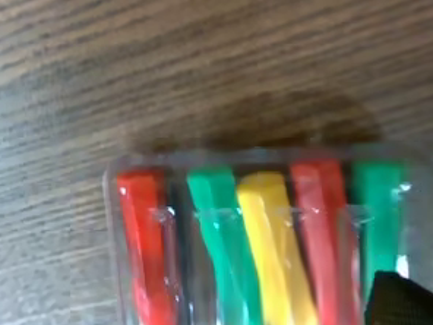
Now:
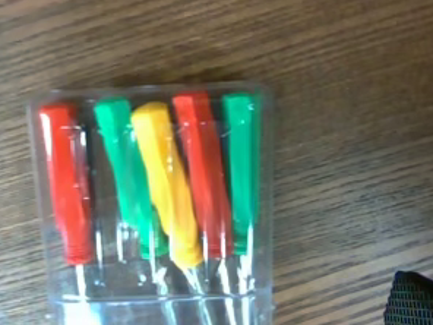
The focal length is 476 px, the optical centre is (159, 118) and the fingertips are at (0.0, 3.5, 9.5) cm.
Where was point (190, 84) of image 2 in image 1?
[312, 146]
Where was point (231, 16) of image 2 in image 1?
[365, 55]
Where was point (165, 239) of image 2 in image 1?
out of view
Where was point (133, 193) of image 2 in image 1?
[239, 295]
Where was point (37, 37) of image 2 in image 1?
[112, 83]
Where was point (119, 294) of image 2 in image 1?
out of view
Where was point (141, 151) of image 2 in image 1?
[250, 243]
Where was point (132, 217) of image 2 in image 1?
[237, 322]
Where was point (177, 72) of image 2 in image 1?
[292, 126]
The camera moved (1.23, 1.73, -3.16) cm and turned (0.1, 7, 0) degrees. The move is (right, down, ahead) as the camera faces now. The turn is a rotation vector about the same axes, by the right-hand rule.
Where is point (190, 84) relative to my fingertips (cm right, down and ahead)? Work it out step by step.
Match in image 1: (312, 146)
Lens distortion: small
With the camera's turn undone = (312, 146) rotated by (-0.1, -7, 0) degrees = (250, 146)
Parallax in y = 146 - 84 = 62 px
Pixels from centre = 146 - 118 = 28 px
Depth = (focal length · move down - pixels from centre · move ahead) / parallax = (476 · 1.73 - 28 · (-3.16)) / 62 = (823.48 - (-88.48)) / 62 = 911.96 / 62 = 14.7 cm
Right of the camera = (x - centre x) · depth / focal length = (190 - 159) · 14.7 / 476 = 1.0 cm
Down from the camera = (y - centre y) · depth / focal length = (84 - 118) · 14.7 / 476 = -1.0 cm
Offset = (right, down, depth) - fingertips = (1.0, -1.0, 14.7) - (0.0, 3.5, 9.5) = (1.0, -4.5, 5.2) cm
Between the fingers? no
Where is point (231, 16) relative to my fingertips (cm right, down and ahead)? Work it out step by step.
Match in image 1: (365, 55)
Lens distortion: small
With the camera's turn undone = (365, 55) rotated by (-0.1, -7, 0) degrees = (299, 59)
Parallax in x = 299 - 231 = 68 px
Pixels from centre = 299 - 159 = 140 px
Depth = (focal length · move right - pixels from centre · move ahead) / parallax = (476 · 1.23 - 140 · (-3.16)) / 68 = (585.48 - (-442.4)) / 68 = 1027.88 / 68 = 15.1 cm
Right of the camera = (x - centre x) · depth / focal length = (231 - 159) · 15.1 / 476 = 2.3 cm
Down from the camera = (y - centre y) · depth / focal length = (16 - 118) · 15.1 / 476 = -3.2 cm
Offset = (right, down, depth) - fingertips = (2.3, -3.2, 15.1) - (0.0, 3.5, 9.5) = (2.3, -6.7, 5.6) cm
Between the fingers? no
